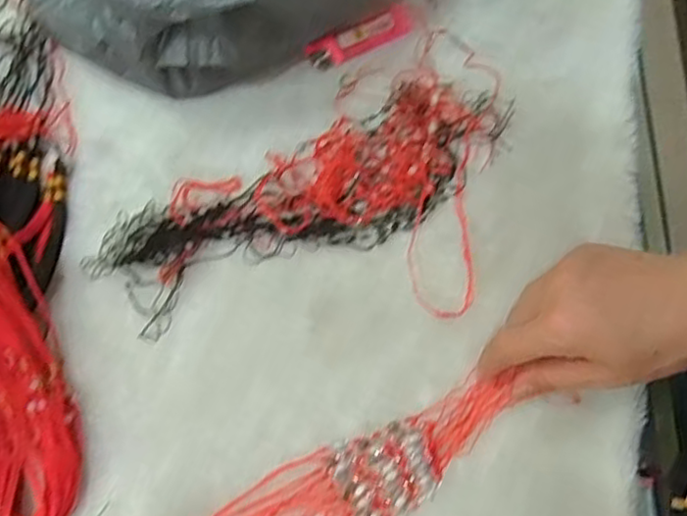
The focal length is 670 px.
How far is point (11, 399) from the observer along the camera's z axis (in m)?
0.42

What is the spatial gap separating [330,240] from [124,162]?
160mm

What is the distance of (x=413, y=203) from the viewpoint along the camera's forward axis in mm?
446

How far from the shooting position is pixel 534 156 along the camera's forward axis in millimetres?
454

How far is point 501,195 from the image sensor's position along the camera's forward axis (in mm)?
453

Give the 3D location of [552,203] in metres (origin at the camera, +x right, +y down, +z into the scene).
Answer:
(0.141, -0.037, 0.448)

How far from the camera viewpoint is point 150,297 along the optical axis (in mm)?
445

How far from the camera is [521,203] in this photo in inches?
17.75

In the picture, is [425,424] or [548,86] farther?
[548,86]

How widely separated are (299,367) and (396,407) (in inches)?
2.66

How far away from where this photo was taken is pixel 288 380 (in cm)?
43.2

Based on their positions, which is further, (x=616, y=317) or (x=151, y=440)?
(x=151, y=440)

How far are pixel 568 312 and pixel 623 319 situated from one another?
0.03 meters

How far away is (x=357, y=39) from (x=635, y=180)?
0.713 feet

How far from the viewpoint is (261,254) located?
1.466ft

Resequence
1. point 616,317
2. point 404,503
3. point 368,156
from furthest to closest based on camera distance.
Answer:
point 368,156 → point 404,503 → point 616,317

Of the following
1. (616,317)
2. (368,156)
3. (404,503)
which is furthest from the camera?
(368,156)

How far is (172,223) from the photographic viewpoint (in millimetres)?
452

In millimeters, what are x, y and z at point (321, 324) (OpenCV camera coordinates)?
(-14, 43, 437)

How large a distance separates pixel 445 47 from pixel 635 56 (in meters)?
0.14

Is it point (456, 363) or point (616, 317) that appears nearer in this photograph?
point (616, 317)

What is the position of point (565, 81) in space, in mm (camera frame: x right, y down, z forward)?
(158, -125, 469)

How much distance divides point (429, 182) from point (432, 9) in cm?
13.4
